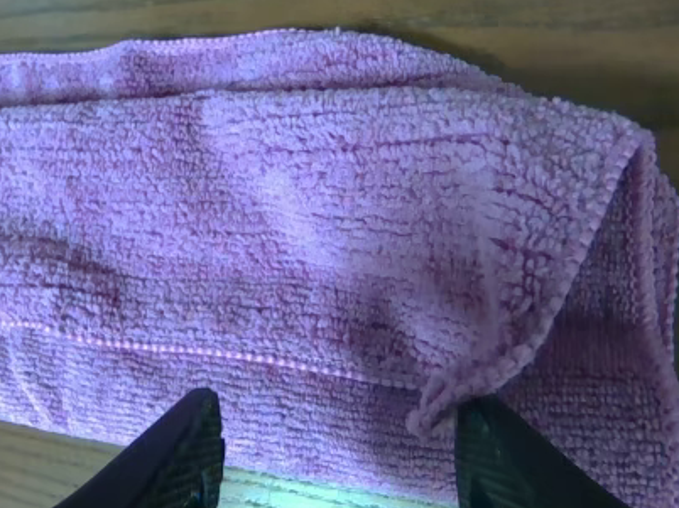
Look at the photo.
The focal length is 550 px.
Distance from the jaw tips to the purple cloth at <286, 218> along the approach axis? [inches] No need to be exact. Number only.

2

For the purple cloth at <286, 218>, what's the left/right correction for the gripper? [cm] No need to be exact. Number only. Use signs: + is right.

-1

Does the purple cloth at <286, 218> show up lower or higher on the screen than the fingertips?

higher

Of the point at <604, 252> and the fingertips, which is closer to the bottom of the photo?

the fingertips

